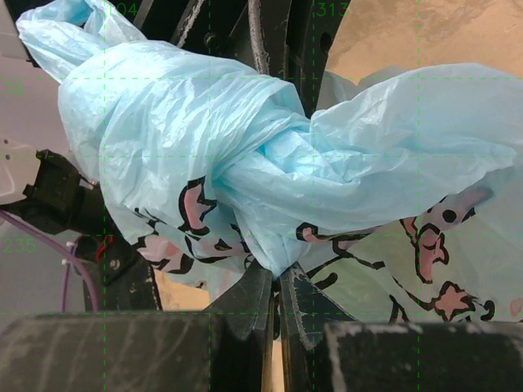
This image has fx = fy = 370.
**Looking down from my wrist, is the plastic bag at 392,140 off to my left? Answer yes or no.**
No

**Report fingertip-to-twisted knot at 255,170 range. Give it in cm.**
5cm

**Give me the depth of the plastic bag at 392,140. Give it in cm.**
10cm

